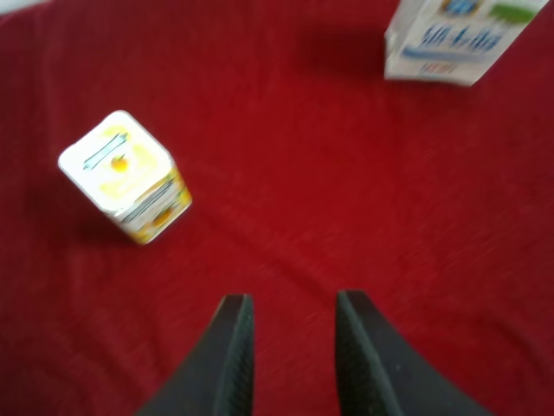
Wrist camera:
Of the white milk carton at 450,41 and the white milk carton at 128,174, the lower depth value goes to the white milk carton at 128,174.
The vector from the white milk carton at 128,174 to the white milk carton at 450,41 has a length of 8.2 in.
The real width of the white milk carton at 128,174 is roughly 1.7 in.
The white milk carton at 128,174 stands 3.1 in high.
